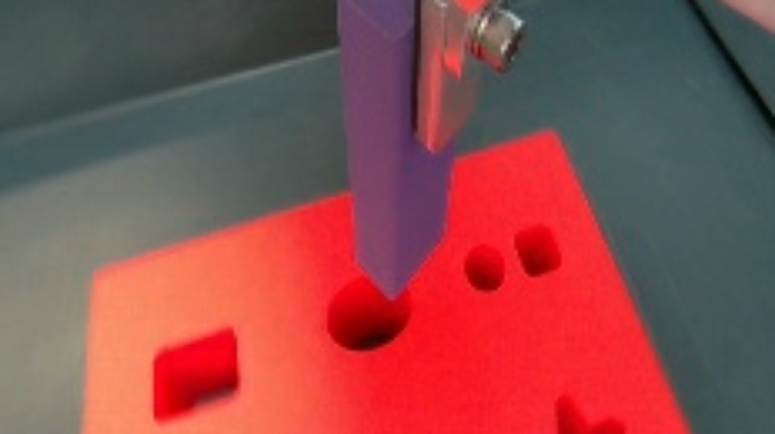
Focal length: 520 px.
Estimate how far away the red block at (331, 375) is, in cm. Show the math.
Physical size ≈ 23.6 cm
Edges: (88, 375), (663, 375)
Size in pixels = 663 - 88 = 575 px
Distance = focal length * physical size / size in pixels = 520 * 23.6 / 575 = 21.3 cm
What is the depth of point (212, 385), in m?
0.24
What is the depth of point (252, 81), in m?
0.35
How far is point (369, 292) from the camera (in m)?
0.24
